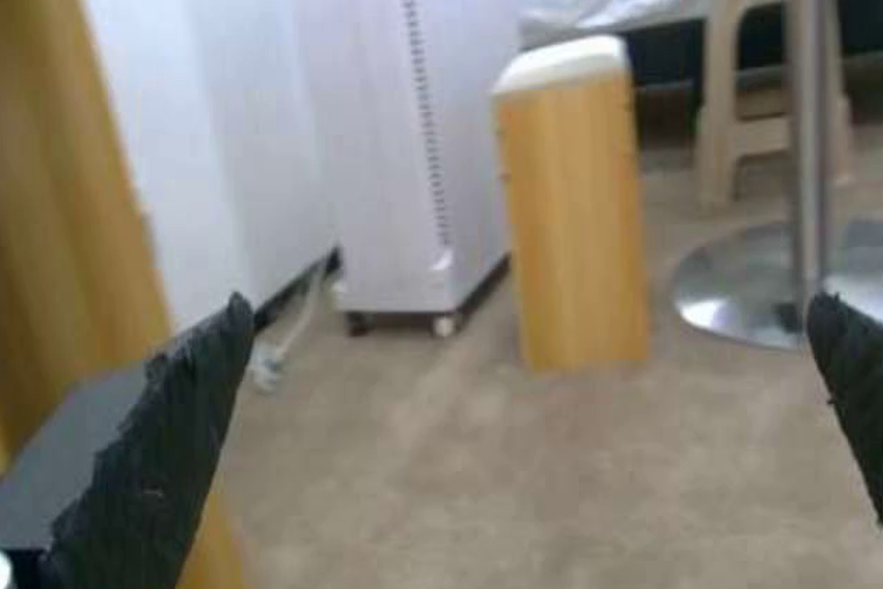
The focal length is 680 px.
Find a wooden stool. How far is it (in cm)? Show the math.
Pixel: (564, 96)
Edge pixels: (509, 211), (638, 196)
Size in pixels = √((638 - 509)² + (211 - 196)²) = 130 px
Actual size ≈ 21.9 cm
Distance from the camera = focal length × actual size / size in pixels = 680 × 21.9 / 130 = 114.6 cm
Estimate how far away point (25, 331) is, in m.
0.729
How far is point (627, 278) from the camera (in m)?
1.163
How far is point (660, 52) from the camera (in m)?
2.178
